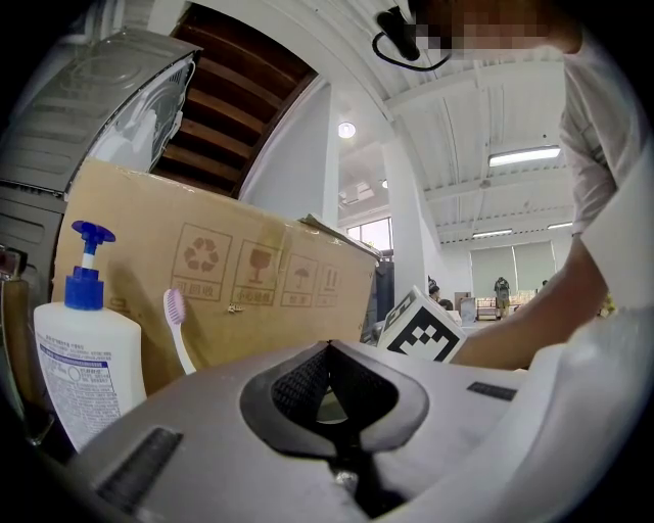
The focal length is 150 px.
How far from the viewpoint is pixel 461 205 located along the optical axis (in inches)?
111.61

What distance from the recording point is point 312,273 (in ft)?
0.728

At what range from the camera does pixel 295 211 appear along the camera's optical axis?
0.791 metres

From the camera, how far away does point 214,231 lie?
132 mm

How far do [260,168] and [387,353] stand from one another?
215.8 cm

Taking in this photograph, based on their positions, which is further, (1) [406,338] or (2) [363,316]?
(2) [363,316]

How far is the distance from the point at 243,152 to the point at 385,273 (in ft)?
6.219

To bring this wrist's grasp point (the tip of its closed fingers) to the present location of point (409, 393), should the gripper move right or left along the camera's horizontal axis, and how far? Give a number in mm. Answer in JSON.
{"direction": "right", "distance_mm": 22}

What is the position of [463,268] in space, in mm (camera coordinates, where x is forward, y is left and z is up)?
(4426, -4812, -267)

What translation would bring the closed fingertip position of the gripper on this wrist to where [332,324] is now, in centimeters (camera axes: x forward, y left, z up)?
(15.4, -0.1, -6.1)

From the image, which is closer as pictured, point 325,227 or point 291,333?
point 291,333

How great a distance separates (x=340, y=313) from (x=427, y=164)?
9.479 feet

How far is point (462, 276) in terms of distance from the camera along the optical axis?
4423 mm

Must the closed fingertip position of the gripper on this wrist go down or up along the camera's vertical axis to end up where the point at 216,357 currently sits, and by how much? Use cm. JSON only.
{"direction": "down", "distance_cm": 5.3}

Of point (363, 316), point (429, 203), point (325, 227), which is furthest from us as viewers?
point (429, 203)

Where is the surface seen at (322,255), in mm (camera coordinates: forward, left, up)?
(235, 8, 7)

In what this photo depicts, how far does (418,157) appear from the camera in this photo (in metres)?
1.921

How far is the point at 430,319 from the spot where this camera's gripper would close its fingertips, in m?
0.089

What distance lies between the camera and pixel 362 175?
2.455m

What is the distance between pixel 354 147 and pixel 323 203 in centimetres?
184.5

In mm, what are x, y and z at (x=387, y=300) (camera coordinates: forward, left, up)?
(1259, -520, -348)

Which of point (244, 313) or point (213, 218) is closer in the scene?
point (213, 218)

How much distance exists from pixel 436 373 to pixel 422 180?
3274 millimetres

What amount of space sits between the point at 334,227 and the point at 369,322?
35.85 inches

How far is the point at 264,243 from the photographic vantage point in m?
0.170

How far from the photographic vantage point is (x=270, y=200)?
109.8cm

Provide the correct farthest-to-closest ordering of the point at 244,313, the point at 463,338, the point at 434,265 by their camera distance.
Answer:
the point at 434,265, the point at 244,313, the point at 463,338
